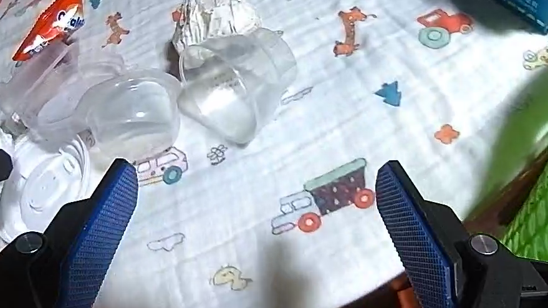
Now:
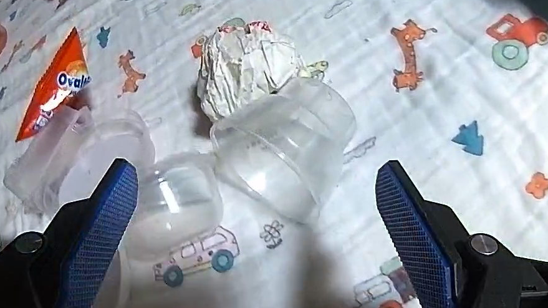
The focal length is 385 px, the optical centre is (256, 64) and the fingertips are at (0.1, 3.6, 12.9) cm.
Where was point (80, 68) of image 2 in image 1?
[77, 11]
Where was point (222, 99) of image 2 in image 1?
[192, 40]
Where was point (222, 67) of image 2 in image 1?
[196, 15]
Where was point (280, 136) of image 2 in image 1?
[235, 81]
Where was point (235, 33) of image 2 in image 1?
out of view
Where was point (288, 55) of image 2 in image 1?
[251, 13]
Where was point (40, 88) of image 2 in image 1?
[40, 22]
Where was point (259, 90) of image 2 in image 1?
[223, 35]
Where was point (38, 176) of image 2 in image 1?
[21, 98]
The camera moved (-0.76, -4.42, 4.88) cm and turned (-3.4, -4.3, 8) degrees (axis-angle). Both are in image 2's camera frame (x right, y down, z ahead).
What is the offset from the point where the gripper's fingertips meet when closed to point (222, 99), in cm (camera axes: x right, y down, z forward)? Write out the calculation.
Same point in image 1: (192, 40)
Lens distortion: small
Corrected for the turn = (192, 40) rotated by (3.4, 4.3, -8) degrees = (217, 24)
Disparity in y = 24 - 99 = -75 px
Pixels from centre = 24 - 64 = -40 px
Depth = (focal length * move down - pixels from centre * move ahead) / disparity = (385 * (-4.42) - (-40) * 4.88) / (-75) = (-1701.7 - (-195.2)) / (-75) = -1506.5 / (-75) = 20.1 cm
Right of the camera = (x - centre x) * depth / focal length = (222 - 256) * 20.1 / 385 = -1.8 cm
Down from the camera = (y - centre y) * depth / focal length = (99 - 64) * 20.1 / 385 = 1.8 cm
From the fingertips = (right, down, depth) - fingertips = (-1.8, 1.8, 20.1) - (0.1, 3.6, 12.9) = (-1.9, -1.8, 7.2) cm
Between the fingers? no
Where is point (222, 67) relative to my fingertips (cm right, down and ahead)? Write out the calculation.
Same point in image 1: (196, 15)
Lens distortion: small
Corrected for the turn = (196, 15) rotated by (3.4, 4.3, -8) degrees = (217, -1)
Disparity in y = -1 - 67 = -68 px
Pixels from centre = -1 - 64 = -65 px
Depth = (focal length * move down - pixels from centre * move ahead) / disparity = (385 * (-4.42) - (-65) * 4.88) / (-68) = (-1701.7 - (-317.2)) / (-68) = -1384.5 / (-68) = 20.4 cm
Right of the camera = (x - centre x) * depth / focal length = (222 - 256) * 20.4 / 385 = -1.8 cm
Down from the camera = (y - centre y) * depth / focal length = (67 - 64) * 20.4 / 385 = 0.2 cm
From the fingertips = (right, down, depth) - fingertips = (-1.8, 0.2, 20.4) - (0.1, 3.6, 12.9) = (-1.9, -3.4, 7.5) cm
Between the fingers? no
